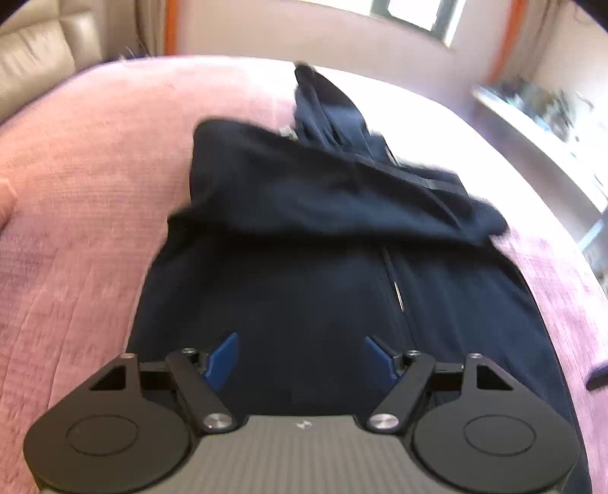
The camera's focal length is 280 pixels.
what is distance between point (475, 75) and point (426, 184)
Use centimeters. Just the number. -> 193.0
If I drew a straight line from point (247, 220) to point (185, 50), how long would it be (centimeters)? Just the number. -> 182.1
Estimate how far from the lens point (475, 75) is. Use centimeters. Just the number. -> 136.5
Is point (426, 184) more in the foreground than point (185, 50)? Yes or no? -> yes
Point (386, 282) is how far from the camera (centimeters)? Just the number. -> 26.9
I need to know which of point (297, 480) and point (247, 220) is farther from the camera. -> point (247, 220)
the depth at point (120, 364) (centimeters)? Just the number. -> 8.0
